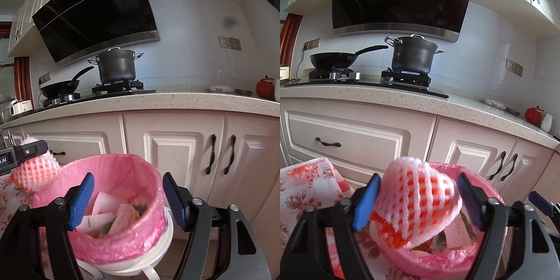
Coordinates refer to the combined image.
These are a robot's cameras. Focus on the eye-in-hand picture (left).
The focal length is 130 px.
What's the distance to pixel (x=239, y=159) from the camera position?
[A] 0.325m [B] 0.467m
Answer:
A
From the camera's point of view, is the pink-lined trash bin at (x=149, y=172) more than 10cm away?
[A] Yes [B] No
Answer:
A
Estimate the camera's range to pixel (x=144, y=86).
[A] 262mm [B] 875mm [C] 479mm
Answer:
B
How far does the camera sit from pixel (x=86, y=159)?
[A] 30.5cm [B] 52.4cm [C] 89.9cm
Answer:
A
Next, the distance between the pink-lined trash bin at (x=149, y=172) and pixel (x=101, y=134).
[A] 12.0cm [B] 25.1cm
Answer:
B
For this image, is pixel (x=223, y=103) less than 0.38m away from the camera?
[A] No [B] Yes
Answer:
B
